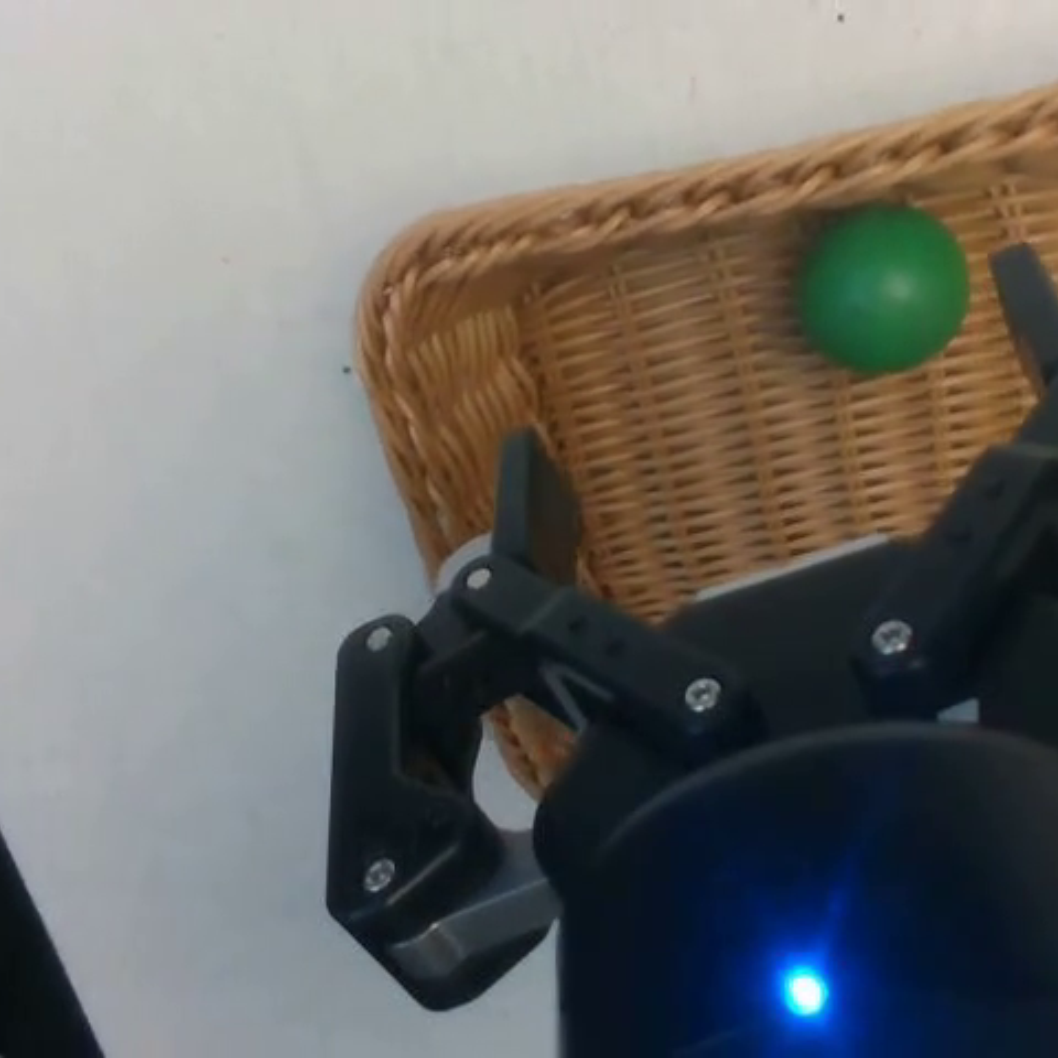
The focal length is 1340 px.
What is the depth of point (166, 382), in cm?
41.8
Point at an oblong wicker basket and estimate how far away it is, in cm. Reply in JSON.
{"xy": [622, 355], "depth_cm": 37.9}
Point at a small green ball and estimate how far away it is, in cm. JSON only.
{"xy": [882, 287], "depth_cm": 33.7}
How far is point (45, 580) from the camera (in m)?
0.46
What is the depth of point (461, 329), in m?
0.36
